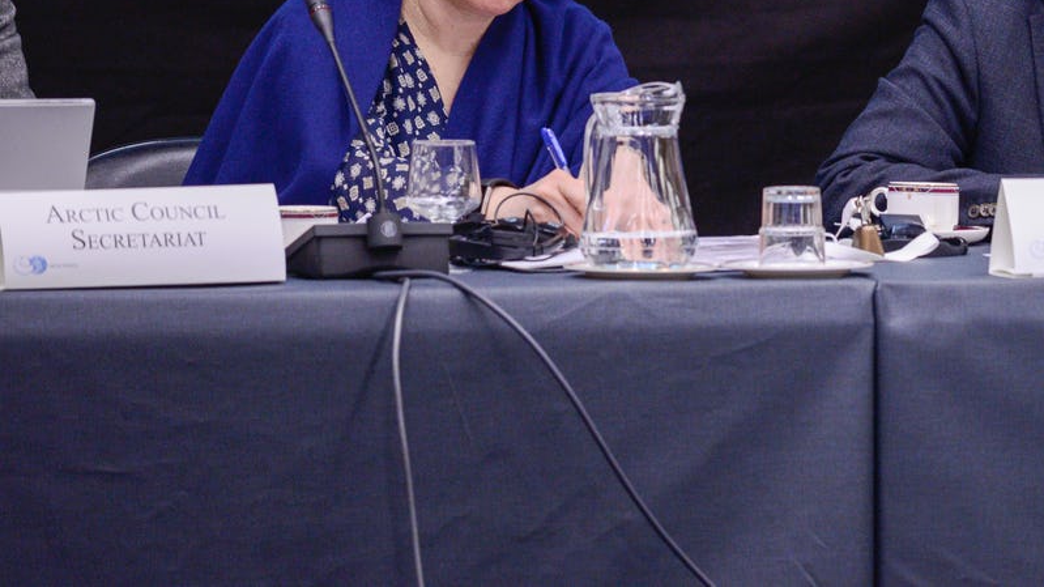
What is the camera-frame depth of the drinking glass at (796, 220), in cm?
544.3
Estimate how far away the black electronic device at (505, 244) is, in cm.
561.7
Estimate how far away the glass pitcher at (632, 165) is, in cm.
549.1
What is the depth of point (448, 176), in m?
5.809
